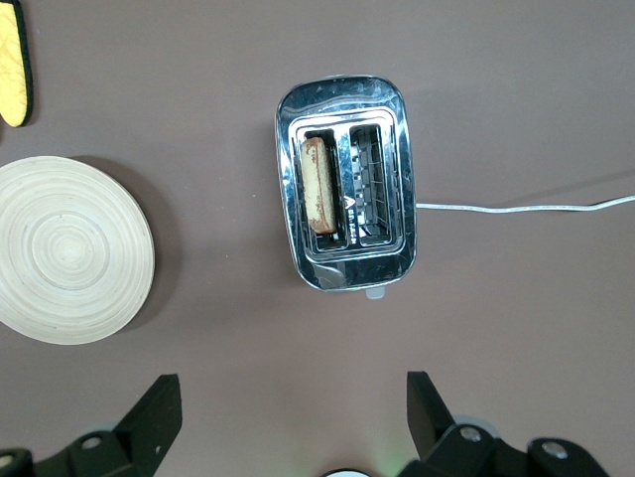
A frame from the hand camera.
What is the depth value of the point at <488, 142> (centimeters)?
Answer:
Approximately 61.5 cm.
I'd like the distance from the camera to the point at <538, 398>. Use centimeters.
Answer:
Approximately 69.3 cm.
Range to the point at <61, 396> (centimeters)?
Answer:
Approximately 68.4 cm.
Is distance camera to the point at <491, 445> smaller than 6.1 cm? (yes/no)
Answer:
No.
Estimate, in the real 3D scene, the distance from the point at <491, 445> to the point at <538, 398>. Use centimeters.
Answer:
Approximately 72.8 cm.
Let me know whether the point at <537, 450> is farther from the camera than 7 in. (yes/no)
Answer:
No.
